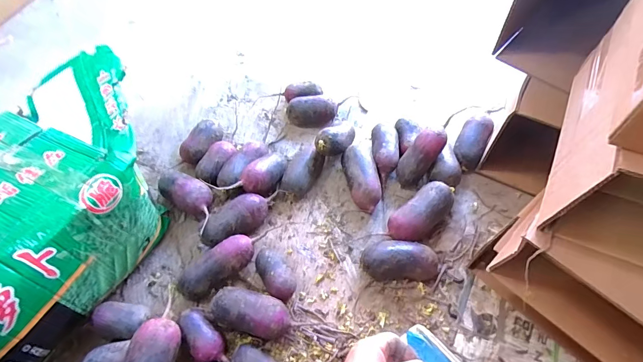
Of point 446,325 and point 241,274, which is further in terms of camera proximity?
point 241,274

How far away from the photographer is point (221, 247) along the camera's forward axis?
0.64m

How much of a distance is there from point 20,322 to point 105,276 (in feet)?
0.40

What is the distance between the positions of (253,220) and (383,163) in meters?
0.28

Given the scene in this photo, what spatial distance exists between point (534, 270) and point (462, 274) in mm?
147

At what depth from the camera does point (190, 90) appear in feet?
3.03

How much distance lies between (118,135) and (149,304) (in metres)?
0.31

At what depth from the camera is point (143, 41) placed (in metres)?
1.09

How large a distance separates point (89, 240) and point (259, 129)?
16.94 inches

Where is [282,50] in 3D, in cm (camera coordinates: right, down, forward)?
(-11.0, -36.5, 101.1)

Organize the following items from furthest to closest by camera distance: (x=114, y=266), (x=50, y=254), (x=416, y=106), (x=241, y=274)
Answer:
1. (x=416, y=106)
2. (x=241, y=274)
3. (x=114, y=266)
4. (x=50, y=254)

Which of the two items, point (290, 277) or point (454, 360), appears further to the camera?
point (290, 277)

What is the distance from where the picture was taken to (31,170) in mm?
556

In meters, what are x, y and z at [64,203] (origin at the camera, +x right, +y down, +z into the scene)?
(-0.370, 0.032, 0.520)

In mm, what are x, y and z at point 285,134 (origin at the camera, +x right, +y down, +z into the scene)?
(-84, -110, 851)

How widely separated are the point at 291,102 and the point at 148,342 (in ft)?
1.76

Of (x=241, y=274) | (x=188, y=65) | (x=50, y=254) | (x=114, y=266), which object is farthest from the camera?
(x=188, y=65)

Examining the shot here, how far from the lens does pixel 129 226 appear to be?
0.60 m

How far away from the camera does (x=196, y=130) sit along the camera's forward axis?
2.560 feet

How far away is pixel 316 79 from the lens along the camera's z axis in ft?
3.06

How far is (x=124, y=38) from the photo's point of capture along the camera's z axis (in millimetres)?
1084

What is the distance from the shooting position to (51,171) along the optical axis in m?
0.56

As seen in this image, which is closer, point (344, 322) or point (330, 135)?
point (344, 322)
